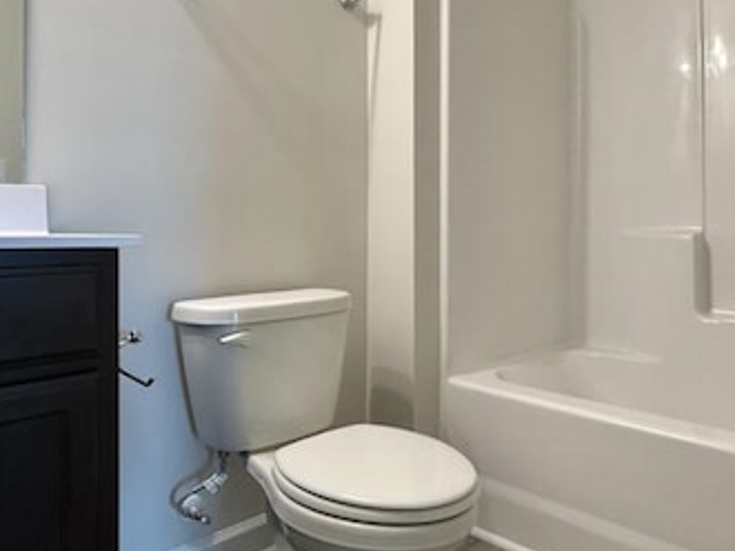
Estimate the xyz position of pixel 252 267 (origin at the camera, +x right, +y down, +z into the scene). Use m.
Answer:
(-0.29, -0.03, 1.66)

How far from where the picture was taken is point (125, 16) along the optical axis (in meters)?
1.42

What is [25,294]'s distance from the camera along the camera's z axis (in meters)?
0.88

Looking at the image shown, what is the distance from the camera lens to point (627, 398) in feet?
6.73

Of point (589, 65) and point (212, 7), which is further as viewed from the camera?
point (589, 65)

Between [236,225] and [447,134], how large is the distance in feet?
2.21

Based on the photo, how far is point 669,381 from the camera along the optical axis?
6.48 ft

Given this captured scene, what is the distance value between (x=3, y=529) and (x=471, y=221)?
4.52 ft

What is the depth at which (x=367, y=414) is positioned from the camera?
6.41 feet

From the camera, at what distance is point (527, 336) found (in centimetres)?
210

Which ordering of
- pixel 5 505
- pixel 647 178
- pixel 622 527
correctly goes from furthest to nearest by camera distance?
pixel 647 178, pixel 622 527, pixel 5 505

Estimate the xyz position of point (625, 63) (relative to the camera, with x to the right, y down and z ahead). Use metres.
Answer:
(0.97, -0.80, 2.07)

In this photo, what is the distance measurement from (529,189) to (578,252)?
359 mm

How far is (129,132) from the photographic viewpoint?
1438 mm

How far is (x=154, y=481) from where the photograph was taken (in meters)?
1.53

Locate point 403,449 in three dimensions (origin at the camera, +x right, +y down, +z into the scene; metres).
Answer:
(0.09, 0.36, 1.31)

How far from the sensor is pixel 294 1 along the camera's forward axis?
1.69m

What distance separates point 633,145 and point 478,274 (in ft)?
2.61

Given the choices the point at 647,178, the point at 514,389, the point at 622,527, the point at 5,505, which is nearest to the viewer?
the point at 5,505

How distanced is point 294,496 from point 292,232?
77 cm

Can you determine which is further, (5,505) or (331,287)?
(331,287)

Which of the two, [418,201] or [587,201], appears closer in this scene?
[418,201]

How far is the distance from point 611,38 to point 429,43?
2.72 feet
